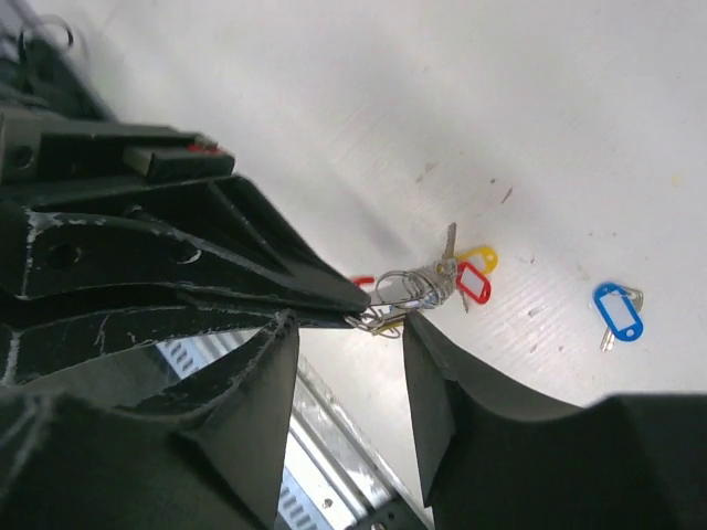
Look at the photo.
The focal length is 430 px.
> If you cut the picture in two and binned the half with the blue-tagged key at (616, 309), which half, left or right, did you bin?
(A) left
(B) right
B
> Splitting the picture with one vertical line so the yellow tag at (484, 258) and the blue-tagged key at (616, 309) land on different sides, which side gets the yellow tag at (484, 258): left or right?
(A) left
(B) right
A
